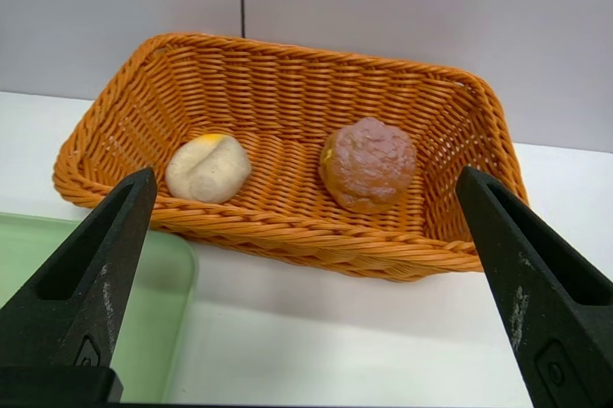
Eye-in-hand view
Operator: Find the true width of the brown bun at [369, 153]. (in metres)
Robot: 0.07 metres
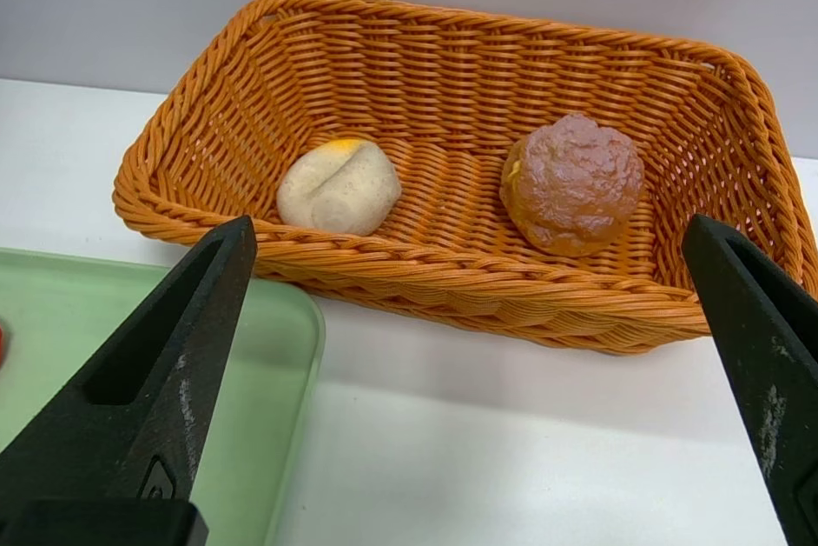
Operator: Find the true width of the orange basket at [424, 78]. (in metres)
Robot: 0.18 metres
